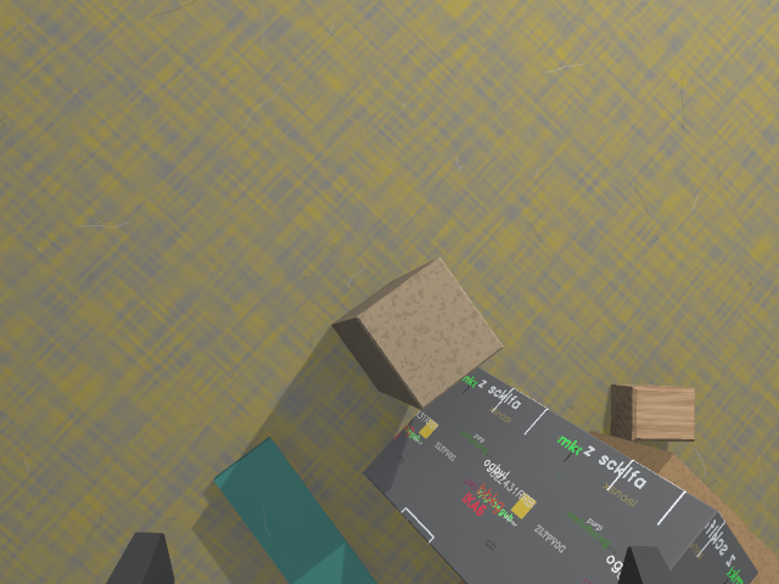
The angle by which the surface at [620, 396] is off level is 90°.
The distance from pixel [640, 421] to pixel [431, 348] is 14.4 cm.
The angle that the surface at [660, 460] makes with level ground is 89°.
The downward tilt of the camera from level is 80°.
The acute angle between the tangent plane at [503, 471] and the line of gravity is 27°.
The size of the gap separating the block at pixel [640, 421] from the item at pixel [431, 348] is 9.0 cm.
